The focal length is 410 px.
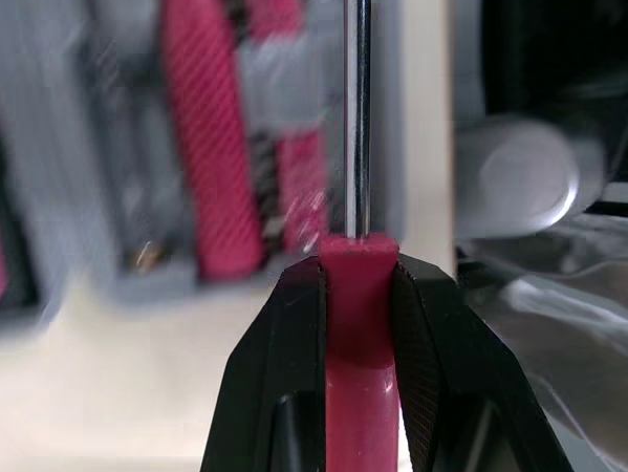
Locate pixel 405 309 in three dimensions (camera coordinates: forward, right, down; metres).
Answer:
(0.078, 0.017, 0.014)

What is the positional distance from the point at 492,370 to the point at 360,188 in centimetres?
4.4

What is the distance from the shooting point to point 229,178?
146mm

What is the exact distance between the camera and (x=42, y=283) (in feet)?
0.459

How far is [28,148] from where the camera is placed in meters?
0.126

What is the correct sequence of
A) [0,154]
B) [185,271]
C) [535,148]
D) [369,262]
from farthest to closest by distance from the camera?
[535,148] > [185,271] > [0,154] > [369,262]

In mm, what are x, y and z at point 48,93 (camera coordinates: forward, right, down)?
(124, -79, -43)

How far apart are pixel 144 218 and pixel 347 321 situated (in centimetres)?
9.2

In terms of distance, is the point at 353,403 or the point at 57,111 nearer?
the point at 353,403

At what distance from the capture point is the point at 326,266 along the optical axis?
0.282 feet

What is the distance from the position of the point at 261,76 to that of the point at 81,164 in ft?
0.216

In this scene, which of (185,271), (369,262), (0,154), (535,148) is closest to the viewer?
(369,262)

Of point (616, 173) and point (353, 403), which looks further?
point (616, 173)

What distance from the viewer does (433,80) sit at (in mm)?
178

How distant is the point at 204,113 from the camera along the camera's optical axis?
0.452 ft

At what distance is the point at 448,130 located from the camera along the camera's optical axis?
0.614 ft

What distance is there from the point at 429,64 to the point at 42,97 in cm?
14.4

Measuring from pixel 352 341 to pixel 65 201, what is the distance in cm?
10.4

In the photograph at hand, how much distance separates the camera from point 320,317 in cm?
7.0

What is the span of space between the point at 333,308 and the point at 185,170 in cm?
8.4

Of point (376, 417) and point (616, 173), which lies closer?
point (376, 417)

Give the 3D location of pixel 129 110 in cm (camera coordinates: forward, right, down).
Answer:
(13.7, -6.1, -4.2)

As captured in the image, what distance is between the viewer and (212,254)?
15.1cm
